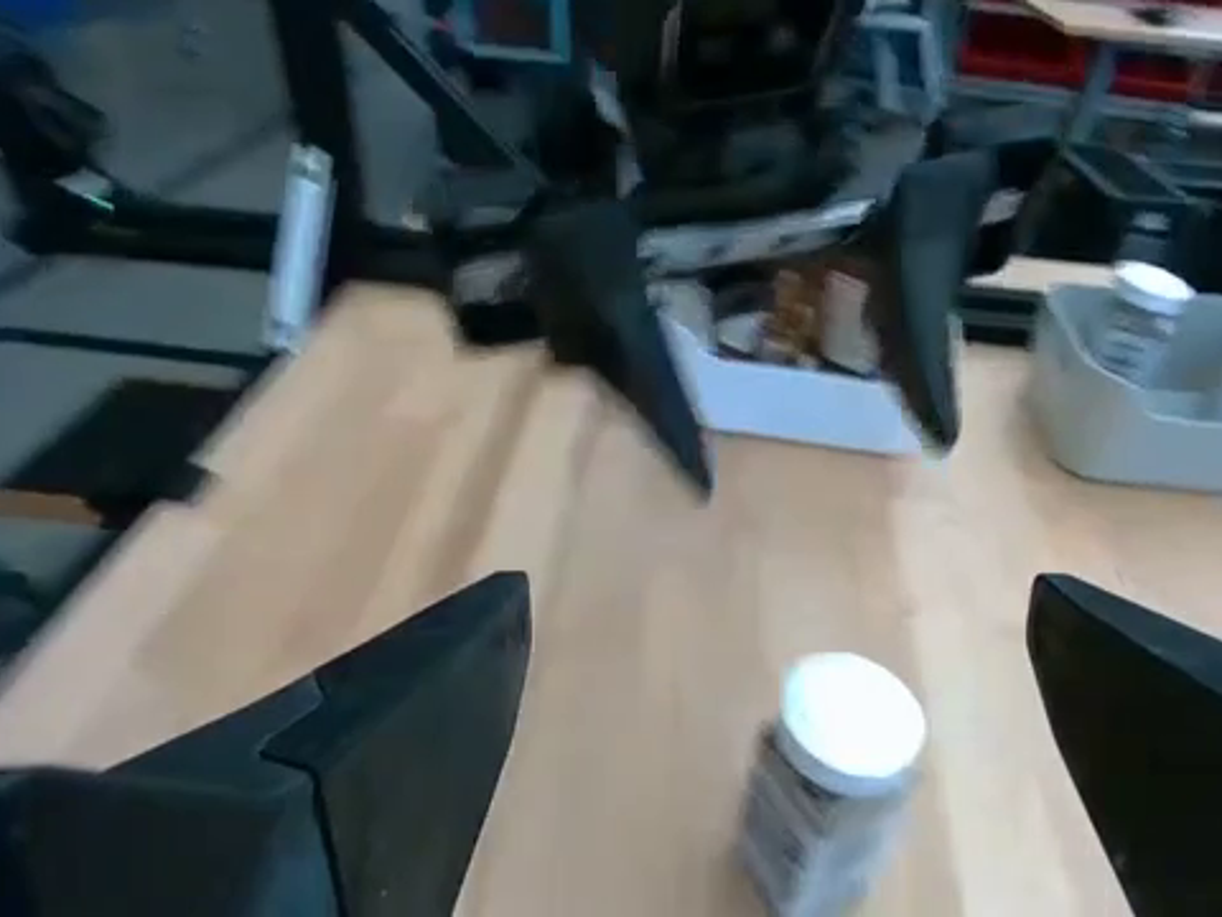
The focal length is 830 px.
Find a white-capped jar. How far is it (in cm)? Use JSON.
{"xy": [841, 742], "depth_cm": 25.3}
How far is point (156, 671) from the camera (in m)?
0.374
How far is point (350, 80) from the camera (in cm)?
57.8
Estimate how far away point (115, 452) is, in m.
1.702
